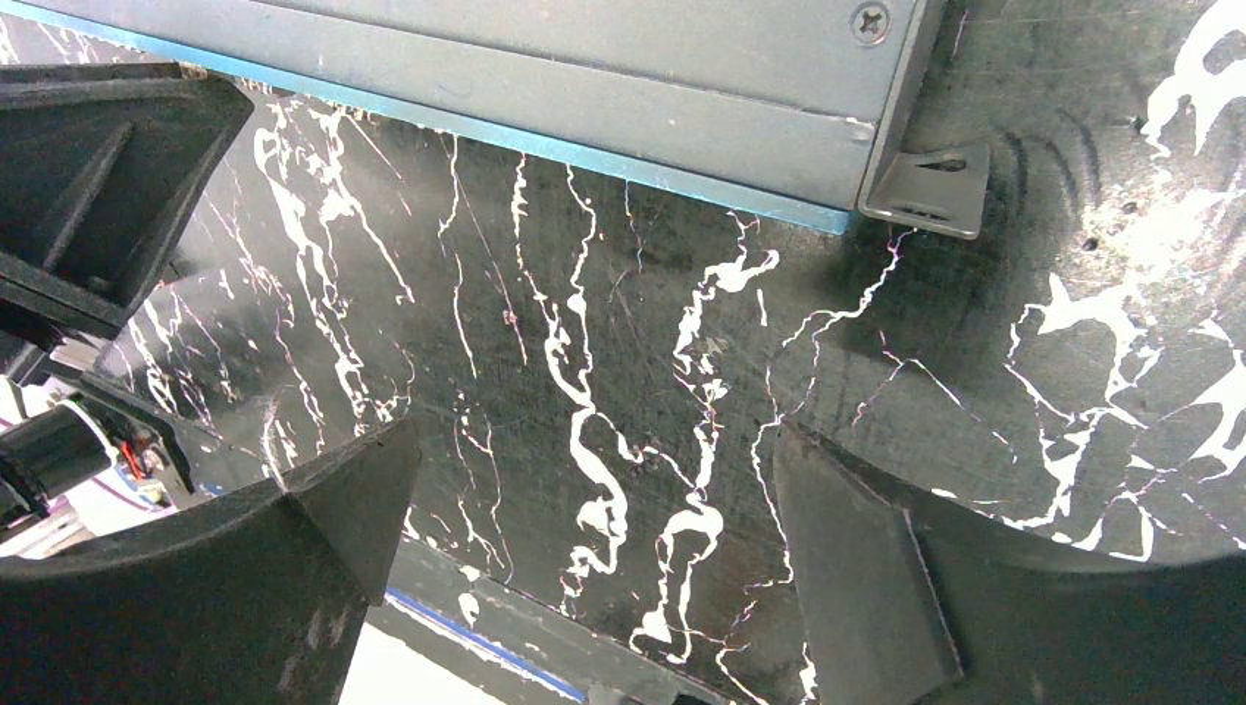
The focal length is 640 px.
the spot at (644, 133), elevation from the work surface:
4.4 centimetres.
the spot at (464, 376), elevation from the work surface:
0.0 centimetres.
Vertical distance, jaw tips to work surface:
6.1 centimetres.
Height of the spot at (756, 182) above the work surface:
4.4 centimetres.
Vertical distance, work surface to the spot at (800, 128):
4.4 centimetres.
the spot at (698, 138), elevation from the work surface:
4.4 centimetres.
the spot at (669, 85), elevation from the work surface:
4.4 centimetres.
